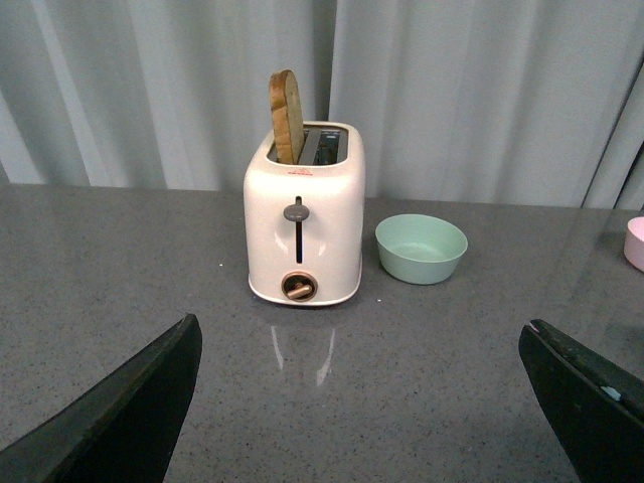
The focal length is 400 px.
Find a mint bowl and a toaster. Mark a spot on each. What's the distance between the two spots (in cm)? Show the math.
Mint bowl: pixel (421, 247), depth ≈ 58.3 cm
Toaster: pixel (303, 206), depth ≈ 37.7 cm
Offset across the image ≈ 16.6 cm
Depth offset = 58.3 - 37.7 = 20.6 cm
Total distance = √(offset across the image² + depth offset²) = √(16.6² + 20.6²) = 26.5 cm
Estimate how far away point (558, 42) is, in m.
0.580
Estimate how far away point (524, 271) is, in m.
0.551
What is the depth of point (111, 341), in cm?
42.3
